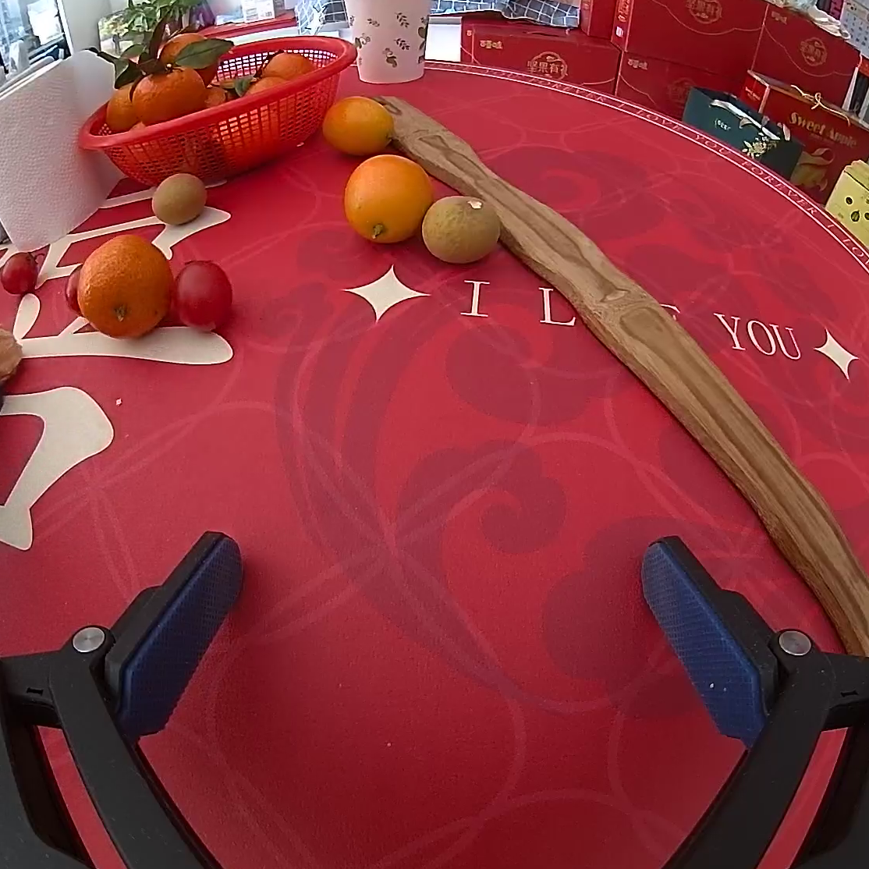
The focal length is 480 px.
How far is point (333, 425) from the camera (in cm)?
13.5
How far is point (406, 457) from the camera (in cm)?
12.9
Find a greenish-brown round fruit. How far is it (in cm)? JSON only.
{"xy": [458, 227], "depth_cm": 15.8}
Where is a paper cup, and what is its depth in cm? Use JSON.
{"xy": [388, 12], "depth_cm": 25.5}
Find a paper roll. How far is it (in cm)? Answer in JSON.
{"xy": [59, 185], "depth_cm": 18.6}
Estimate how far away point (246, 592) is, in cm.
10.6
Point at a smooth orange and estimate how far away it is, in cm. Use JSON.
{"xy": [388, 196], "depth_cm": 16.0}
